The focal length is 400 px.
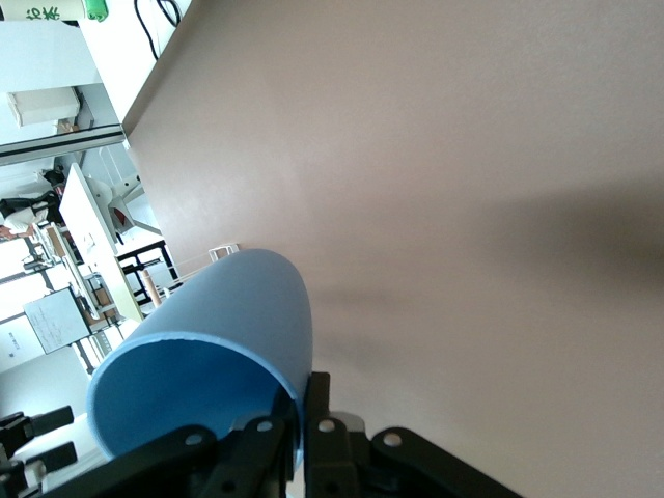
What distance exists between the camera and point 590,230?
31.1cm

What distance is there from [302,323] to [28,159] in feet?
3.736

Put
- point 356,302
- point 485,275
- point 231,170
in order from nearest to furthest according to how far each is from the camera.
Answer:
point 485,275 < point 356,302 < point 231,170

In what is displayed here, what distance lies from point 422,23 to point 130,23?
72.2 centimetres

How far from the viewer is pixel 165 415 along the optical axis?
0.555ft

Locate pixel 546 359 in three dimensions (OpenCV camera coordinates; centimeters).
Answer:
(20.4, 10.5, 38.4)

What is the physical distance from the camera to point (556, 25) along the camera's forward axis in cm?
27.7

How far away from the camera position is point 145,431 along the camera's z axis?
15.8cm

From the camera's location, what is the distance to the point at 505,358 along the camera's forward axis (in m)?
0.419

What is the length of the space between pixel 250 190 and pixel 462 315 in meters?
0.420

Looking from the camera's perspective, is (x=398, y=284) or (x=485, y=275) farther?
(x=398, y=284)

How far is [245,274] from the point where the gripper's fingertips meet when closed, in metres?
0.057

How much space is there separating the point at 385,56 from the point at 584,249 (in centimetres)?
25.2

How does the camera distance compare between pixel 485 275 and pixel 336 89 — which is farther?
pixel 336 89

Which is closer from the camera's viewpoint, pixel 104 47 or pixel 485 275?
pixel 485 275

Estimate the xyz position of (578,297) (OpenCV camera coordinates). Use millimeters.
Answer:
(207, 40, 338)

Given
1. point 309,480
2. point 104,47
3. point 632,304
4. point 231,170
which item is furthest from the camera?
point 104,47

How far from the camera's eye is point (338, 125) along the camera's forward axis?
18.68 inches

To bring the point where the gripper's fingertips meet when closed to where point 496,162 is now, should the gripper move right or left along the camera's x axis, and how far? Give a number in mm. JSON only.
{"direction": "right", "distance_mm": 151}

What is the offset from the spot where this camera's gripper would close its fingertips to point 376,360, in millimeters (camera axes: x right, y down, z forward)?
(73, 105, 437)

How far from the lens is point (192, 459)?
10.3 cm

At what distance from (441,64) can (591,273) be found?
8.52 inches

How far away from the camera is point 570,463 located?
0.406 m

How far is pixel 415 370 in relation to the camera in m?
0.539

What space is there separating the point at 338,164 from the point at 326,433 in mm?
418

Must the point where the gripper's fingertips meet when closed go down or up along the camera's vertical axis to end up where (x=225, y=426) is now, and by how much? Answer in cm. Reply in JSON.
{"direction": "down", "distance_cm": 1.9}

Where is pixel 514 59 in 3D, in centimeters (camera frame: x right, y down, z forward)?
(13.8, -14.7, 30.5)
